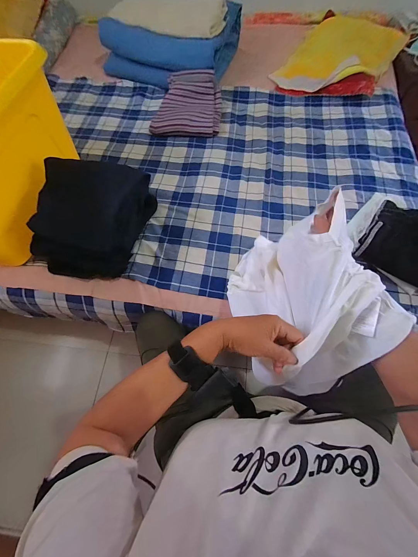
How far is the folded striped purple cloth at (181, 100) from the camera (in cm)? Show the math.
Endpoints: (151, 120), (220, 120)
Physical size ≈ 25.9 cm
Size in pixels = 220 - 151 = 69 px
Focal length ≈ 240 px
Distance = focal length × physical size / size in pixels = 240 × 25.9 / 69 = 90.1 cm
